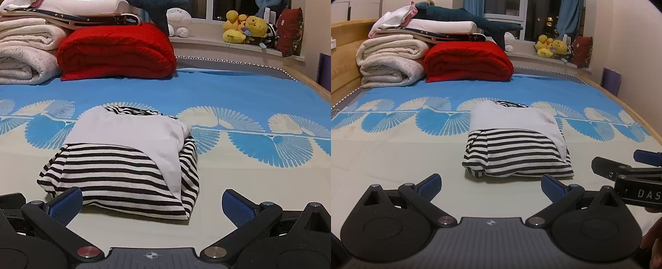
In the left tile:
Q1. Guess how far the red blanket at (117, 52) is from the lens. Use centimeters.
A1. 91.9

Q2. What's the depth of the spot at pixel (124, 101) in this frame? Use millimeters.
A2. 766

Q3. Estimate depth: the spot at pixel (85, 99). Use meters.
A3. 0.774

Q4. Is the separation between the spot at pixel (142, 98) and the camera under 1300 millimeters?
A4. Yes.

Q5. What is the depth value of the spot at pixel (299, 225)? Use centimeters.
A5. 6.7

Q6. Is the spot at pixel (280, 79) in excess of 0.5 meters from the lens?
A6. Yes.

